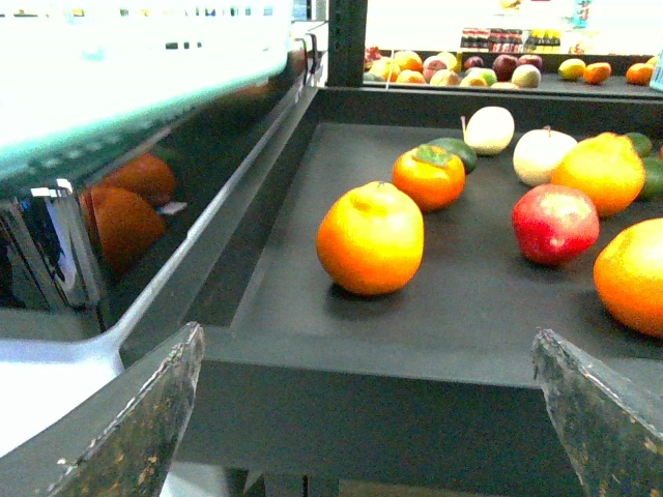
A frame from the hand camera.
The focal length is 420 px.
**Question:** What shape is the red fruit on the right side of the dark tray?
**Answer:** It is round, roughly like a ball.

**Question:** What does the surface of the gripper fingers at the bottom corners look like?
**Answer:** They look dark and shiny, with a rough, streaky texture.

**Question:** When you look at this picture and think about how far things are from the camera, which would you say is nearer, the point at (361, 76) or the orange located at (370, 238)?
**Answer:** It's the orange located at (370, 238).

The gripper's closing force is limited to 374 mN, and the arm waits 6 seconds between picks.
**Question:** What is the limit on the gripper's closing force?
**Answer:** The closing force is limited to 374 mN.

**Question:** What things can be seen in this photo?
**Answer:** There are orange, red and pale round fruits, some dark green produce, dark display trays, more fruit and rows of bottles in the background, and two gripper fingers.

